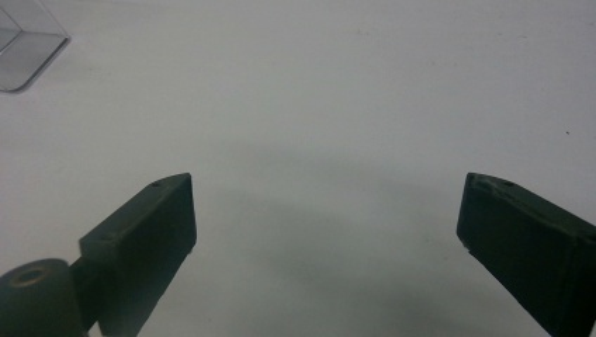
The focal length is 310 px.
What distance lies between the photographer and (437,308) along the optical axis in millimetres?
110

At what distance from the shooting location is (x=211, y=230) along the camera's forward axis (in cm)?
13.2

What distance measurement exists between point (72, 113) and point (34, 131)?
2.1 centimetres

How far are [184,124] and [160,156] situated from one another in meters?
0.023

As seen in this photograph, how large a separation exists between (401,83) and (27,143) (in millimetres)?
210

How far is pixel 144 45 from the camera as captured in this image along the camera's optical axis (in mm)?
207

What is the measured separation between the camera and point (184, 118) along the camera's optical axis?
16.8 centimetres

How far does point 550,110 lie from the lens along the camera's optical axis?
15.4 cm

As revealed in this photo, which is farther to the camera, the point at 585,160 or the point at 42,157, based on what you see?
the point at 42,157

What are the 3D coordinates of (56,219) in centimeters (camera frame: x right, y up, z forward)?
(-11.2, -2.4, 14.1)

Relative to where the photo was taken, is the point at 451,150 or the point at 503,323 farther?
the point at 451,150

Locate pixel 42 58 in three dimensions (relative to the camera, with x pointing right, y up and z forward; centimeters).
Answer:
(-17.4, 7.5, 20.7)

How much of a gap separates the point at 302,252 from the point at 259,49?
0.133m

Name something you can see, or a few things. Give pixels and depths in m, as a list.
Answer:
- box (23,48): 0.214 m

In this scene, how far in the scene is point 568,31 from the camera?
184 millimetres

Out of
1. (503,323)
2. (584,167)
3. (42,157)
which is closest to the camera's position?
(503,323)

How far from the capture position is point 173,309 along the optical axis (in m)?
0.116

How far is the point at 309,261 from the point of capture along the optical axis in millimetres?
122
